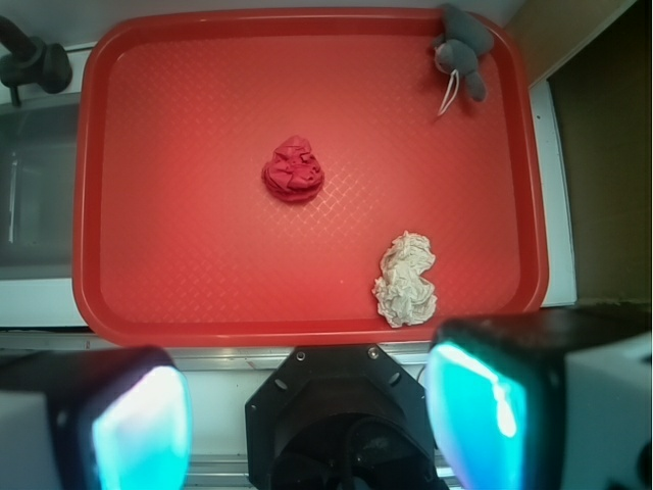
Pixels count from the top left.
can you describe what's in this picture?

a view from above of a red tray holding a crumpled pinkish-red wad, a crumpled off-white wad and a grey soft toy at the corner, with dark gripper parts and glowing bluish lights along the bottom.

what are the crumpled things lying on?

they're on a red plastic tray with a textured surface and a raised rim.

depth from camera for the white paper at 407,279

27.0 cm

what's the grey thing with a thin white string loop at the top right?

it looks like a small grey plush toy, maybe a toy mouse.

